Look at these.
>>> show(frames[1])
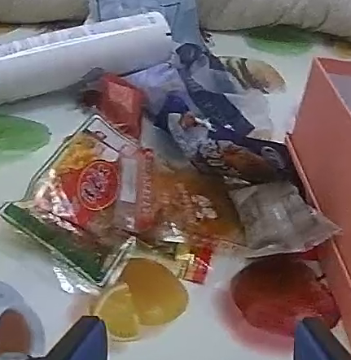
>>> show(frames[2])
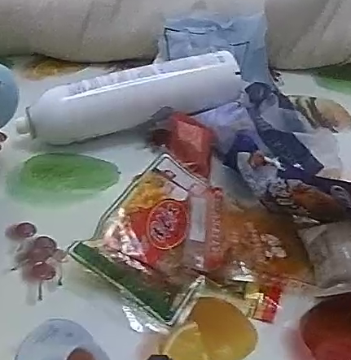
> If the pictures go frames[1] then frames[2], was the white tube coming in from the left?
yes
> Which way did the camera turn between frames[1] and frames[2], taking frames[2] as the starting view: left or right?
right
